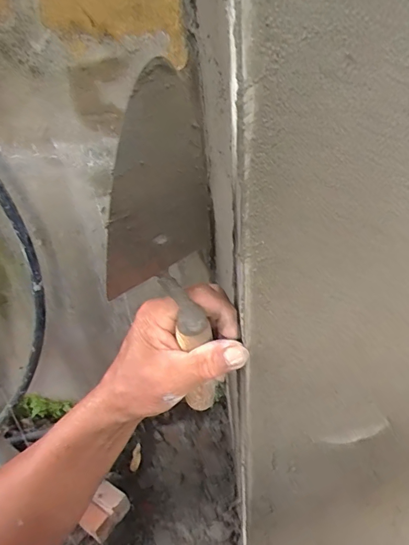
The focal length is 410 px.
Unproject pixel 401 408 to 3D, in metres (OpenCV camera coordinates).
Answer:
(0.152, 0.105, 0.317)

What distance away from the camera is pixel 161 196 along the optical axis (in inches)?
9.39

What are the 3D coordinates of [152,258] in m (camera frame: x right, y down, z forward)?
(-0.036, -0.010, 0.283)

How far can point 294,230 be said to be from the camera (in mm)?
230

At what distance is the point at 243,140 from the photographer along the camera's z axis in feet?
0.656

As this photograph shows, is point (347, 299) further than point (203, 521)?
No

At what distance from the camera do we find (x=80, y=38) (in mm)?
598

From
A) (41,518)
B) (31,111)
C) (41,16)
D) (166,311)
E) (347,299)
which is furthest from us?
(31,111)

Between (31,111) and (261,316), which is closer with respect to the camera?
(261,316)

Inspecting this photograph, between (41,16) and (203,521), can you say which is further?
(203,521)

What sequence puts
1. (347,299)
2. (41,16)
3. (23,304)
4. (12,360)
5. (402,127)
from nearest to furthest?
(402,127)
(347,299)
(41,16)
(23,304)
(12,360)

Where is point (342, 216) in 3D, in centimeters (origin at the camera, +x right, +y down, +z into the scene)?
(7.4, -3.0, 22.1)

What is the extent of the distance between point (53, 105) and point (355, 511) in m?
0.703

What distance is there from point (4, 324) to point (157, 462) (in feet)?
1.757

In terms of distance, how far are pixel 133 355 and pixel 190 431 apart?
914mm

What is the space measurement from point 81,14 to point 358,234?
0.559 meters

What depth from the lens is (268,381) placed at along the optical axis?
1.021 ft

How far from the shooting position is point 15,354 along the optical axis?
104.5 cm

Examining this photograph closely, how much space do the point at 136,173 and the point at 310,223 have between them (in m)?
0.098

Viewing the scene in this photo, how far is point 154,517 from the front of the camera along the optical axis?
0.959 m

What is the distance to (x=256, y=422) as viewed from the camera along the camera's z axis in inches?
13.70

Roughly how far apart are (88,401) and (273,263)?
200 mm

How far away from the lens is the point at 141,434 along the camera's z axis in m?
1.105
